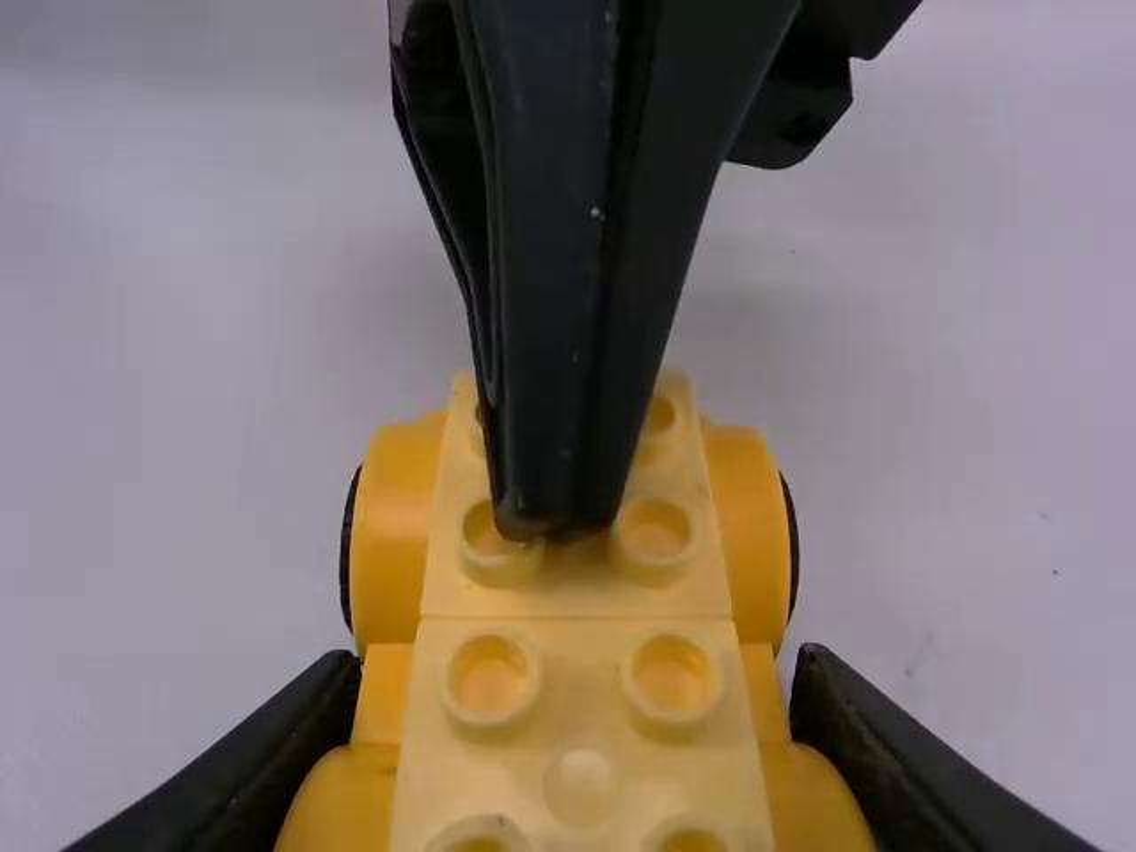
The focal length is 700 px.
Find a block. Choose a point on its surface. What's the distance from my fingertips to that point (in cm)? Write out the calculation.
Where the fingertips would meet: pixel (575, 689), depth ≈ 9.5 cm
Block: pixel (581, 735), depth ≈ 6.6 cm
Ahead = object depth − fingertip depth = 6.6 − 9.5 = -2.9 cm
Right of the fingertips ≈ 0.0 cm
Down from the fingertips ≈ -0.6 cm
Distance = √(ahead² + right² + down²) = √((-2.9)² + 0.0² + (-0.6)²) = 3.0 cm
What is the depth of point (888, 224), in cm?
18.8
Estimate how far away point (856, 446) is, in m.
0.138
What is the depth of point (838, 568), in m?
0.120
